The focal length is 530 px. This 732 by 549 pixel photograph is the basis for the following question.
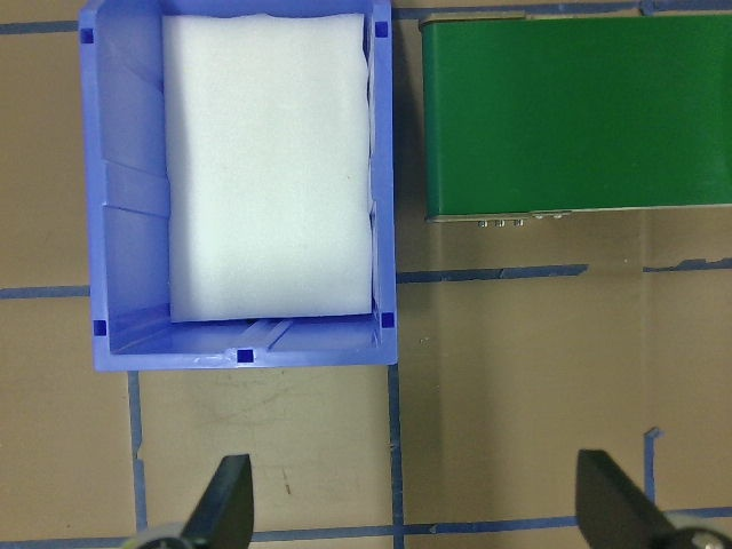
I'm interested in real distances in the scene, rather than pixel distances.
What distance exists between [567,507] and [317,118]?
1.525ft

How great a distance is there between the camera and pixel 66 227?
1.735 ft

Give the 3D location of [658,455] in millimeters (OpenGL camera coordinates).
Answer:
(298, -188, -547)

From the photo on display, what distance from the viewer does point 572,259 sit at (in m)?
0.531

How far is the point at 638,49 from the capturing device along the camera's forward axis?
0.425 metres

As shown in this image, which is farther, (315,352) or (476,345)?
(476,345)

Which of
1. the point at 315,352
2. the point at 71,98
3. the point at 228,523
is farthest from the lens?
the point at 71,98

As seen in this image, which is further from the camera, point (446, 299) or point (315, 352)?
point (446, 299)

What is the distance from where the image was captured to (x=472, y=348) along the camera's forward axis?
539 millimetres

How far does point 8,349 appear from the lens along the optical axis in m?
0.539

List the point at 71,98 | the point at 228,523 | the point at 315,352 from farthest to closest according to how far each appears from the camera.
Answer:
1. the point at 71,98
2. the point at 315,352
3. the point at 228,523

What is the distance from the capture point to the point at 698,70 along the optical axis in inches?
16.78

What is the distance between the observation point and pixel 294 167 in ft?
1.538

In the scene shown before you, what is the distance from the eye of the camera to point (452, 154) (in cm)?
43.3

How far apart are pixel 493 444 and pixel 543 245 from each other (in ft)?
0.691

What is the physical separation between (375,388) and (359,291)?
0.407 feet

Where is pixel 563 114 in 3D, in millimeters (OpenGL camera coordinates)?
(157, 130, -430)

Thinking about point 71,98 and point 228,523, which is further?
point 71,98

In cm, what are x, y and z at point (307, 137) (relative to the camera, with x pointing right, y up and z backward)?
(-5.6, 12.1, -46.7)

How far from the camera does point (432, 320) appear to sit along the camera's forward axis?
536mm

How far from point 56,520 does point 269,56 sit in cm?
51.9

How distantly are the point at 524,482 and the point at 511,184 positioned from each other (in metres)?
0.315

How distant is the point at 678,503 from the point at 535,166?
1.299 ft
